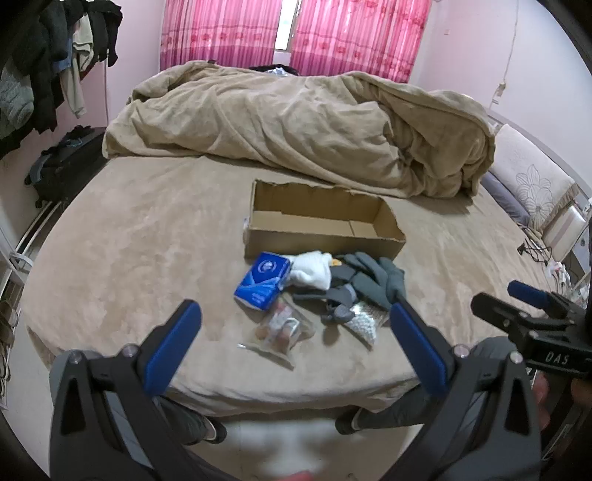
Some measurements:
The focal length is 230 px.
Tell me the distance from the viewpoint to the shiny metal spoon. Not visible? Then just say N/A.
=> N/A
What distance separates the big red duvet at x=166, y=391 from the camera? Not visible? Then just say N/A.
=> N/A
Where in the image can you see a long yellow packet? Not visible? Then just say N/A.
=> N/A
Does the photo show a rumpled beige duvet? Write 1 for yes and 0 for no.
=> 1
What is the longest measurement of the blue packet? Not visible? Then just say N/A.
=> About 0.076 meters, I think.
